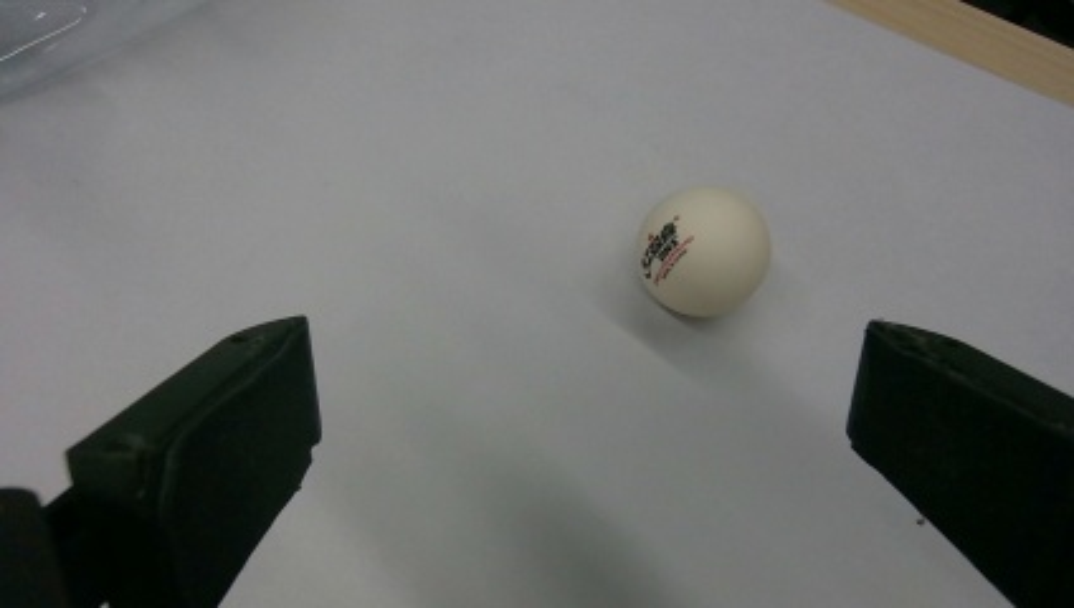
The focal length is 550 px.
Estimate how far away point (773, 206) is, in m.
0.202
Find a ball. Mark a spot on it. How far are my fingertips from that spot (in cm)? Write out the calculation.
Where the fingertips would meet: pixel (579, 335), depth: about 11.2 cm
Ball: pixel (702, 254), depth: about 15.2 cm
Forward = object depth - fingertip depth = 15.2 - 11.2 = 4.0 cm
Right of the fingertips: about 3.7 cm
Down from the fingertips: about -2.0 cm
Distance = sqrt(forward^2 + right^2 + down^2) = sqrt(4.0^2 + 3.7^2 + (-2.0)^2) = 5.8 cm
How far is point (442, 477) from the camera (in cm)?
15.2
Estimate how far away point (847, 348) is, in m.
0.175
